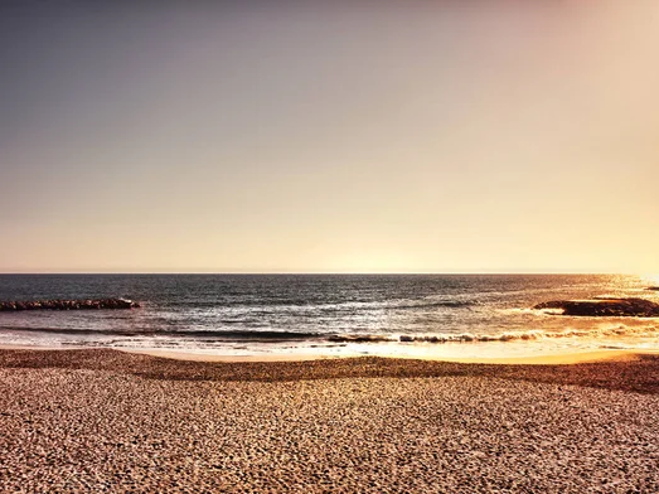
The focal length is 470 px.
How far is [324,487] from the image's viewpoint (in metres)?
9.10

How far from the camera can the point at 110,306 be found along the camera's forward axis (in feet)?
216

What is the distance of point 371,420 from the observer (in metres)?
13.3

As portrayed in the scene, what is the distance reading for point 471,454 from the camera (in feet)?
35.9

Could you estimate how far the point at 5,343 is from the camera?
3045 centimetres

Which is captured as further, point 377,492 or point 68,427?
point 68,427

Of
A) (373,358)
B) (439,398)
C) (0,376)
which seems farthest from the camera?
(373,358)

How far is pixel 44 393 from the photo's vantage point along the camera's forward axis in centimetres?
1604

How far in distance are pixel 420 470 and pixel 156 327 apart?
37195 mm

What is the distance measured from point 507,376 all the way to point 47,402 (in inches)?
673

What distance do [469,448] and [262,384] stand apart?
865 cm

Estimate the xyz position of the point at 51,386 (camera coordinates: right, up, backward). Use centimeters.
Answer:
(-1047, -525, -1720)

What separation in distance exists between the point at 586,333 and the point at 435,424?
30854mm

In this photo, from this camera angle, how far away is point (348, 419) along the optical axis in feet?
44.1

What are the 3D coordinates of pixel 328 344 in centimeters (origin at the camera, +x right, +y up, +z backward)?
(-11, -674, -3214)

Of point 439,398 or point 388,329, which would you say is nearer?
point 439,398

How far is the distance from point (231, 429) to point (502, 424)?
7.45 m

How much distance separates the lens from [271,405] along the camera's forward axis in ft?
48.6

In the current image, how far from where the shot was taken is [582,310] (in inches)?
2216

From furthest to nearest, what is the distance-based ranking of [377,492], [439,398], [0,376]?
[0,376]
[439,398]
[377,492]

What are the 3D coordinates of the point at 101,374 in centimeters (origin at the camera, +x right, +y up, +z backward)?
(-970, -546, -1952)

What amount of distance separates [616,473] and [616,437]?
2472 millimetres

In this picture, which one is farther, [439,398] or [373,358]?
[373,358]
